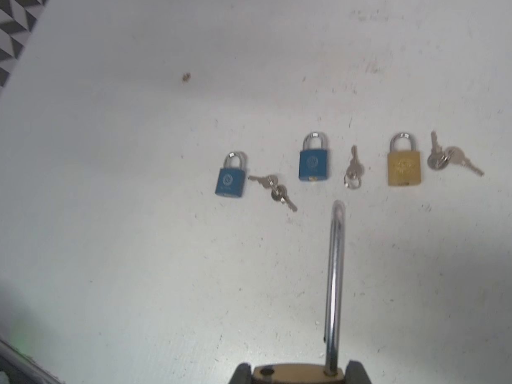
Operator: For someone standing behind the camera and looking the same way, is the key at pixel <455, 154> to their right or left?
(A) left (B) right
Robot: B
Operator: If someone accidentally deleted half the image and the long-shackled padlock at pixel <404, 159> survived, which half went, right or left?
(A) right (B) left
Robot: B
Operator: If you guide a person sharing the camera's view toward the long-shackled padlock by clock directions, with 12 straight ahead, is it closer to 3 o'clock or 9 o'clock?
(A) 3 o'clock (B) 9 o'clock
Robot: A
